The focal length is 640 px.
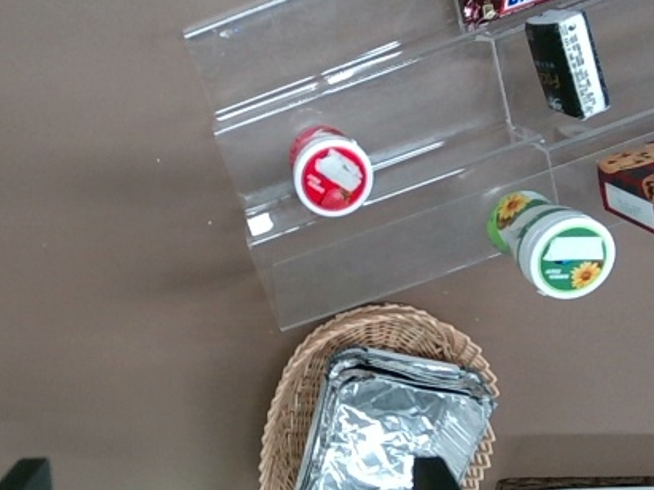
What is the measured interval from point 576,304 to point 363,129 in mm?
282

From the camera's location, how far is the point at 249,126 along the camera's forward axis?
1.821 feet

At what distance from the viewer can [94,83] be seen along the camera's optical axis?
53.4 cm

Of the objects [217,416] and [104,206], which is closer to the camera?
[104,206]

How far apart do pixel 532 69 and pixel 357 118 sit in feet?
0.520

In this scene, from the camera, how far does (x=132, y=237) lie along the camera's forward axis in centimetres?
58.0

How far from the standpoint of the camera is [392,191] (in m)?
0.590

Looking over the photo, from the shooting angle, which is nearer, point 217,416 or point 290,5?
point 290,5

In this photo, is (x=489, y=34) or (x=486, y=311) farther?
(x=486, y=311)

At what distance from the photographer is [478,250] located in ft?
1.733

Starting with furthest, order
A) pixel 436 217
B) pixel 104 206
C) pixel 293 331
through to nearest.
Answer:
pixel 293 331
pixel 104 206
pixel 436 217

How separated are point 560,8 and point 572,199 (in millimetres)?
144

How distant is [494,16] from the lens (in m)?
0.486

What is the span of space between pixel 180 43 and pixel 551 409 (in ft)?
1.724

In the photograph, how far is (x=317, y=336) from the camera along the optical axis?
606mm

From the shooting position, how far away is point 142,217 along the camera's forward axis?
0.575 meters

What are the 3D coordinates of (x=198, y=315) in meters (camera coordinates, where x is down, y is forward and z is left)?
(0.070, 0.612, 0.126)

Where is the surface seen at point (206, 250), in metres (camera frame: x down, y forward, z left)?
(0.005, 0.594, 0.115)

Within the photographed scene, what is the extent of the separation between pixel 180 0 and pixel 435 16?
8.53 inches

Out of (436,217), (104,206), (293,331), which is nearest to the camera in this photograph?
(436,217)

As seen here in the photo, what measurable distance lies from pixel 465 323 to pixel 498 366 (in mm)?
62

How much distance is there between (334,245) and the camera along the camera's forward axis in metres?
0.530

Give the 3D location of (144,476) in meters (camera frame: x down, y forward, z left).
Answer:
(0.247, 0.660, 0.195)
